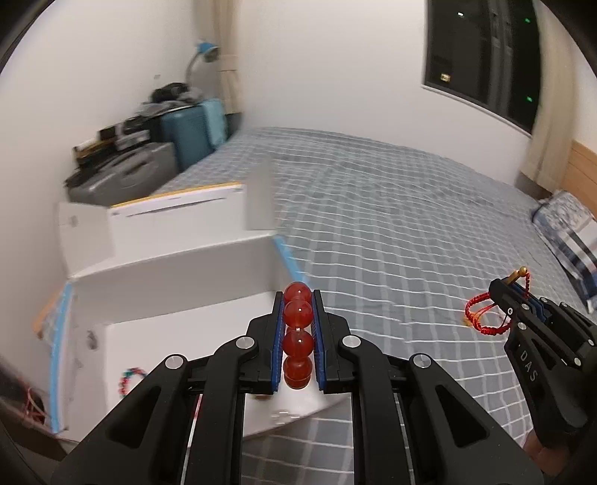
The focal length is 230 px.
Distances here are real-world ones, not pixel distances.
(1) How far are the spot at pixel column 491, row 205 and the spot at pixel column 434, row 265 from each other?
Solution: about 69.5 centimetres
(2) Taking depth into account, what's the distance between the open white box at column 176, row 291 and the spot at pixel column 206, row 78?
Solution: about 121.8 centimetres
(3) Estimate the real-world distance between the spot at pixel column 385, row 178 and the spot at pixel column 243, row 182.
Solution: about 58.9 centimetres
